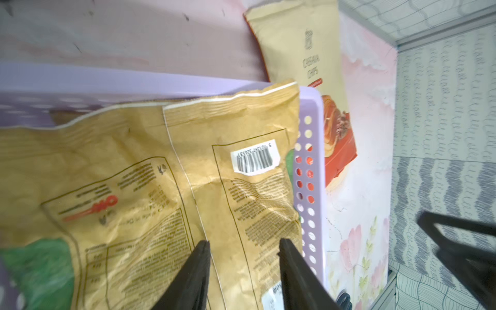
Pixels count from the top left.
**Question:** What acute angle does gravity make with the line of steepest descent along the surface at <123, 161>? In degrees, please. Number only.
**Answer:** 77

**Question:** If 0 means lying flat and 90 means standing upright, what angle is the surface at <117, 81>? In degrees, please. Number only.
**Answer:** 3

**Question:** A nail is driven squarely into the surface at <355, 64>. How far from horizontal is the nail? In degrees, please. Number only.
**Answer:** 90

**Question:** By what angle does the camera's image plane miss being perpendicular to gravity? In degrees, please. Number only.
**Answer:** 35

